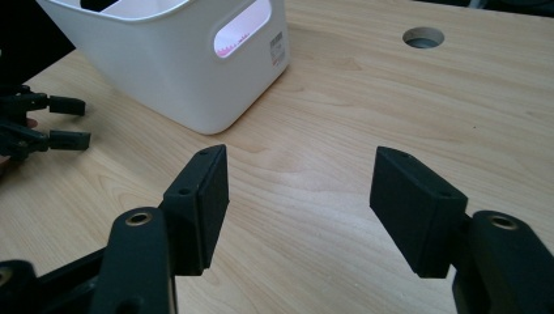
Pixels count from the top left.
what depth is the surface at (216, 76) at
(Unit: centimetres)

~27.0 cm

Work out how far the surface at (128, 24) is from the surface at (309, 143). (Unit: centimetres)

~19.1 cm

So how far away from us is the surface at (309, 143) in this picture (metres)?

~0.301 m

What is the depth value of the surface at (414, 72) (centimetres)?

~33.4 cm

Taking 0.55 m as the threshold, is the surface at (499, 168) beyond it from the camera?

No

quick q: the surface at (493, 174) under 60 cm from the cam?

Yes

